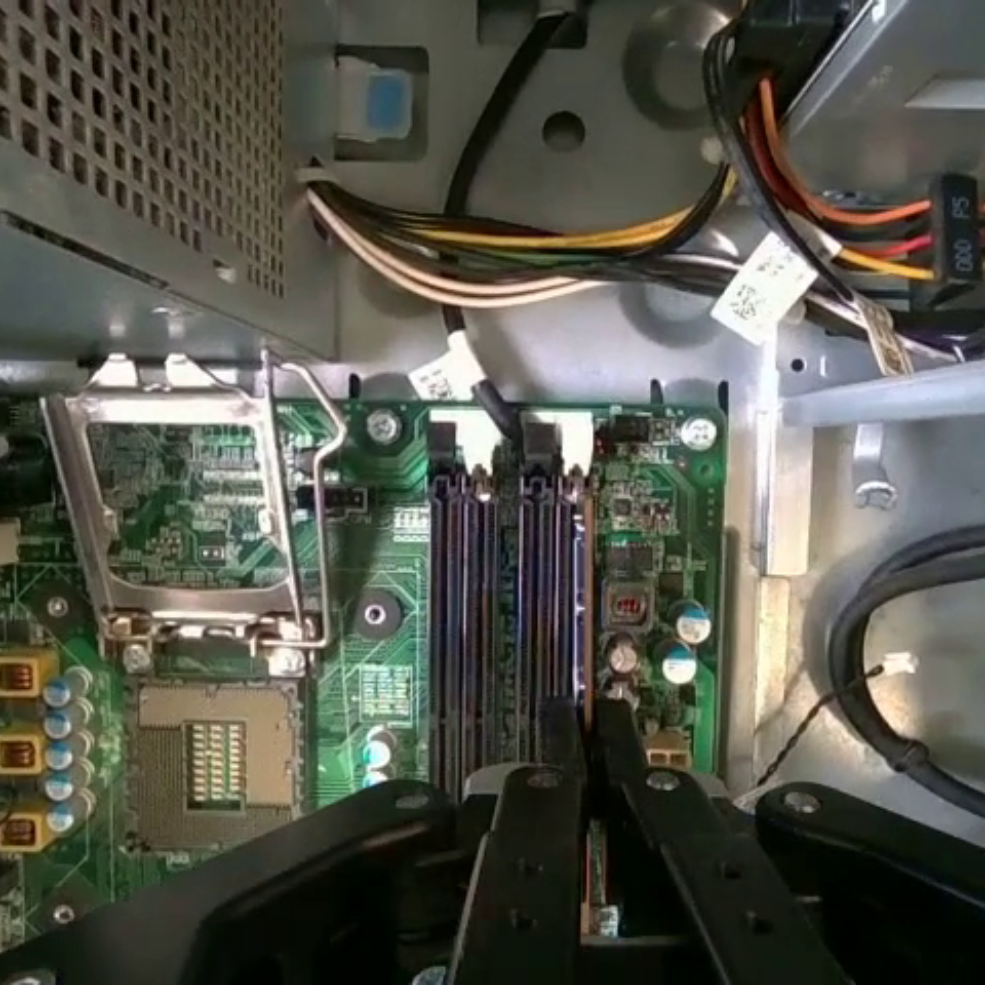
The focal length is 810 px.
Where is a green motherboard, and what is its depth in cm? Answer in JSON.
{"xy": [501, 583], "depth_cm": 18.2}
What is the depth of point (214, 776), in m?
0.190
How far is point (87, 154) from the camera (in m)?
0.084
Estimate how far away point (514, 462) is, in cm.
17.7
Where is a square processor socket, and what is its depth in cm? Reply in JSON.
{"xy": [214, 747], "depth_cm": 18.9}
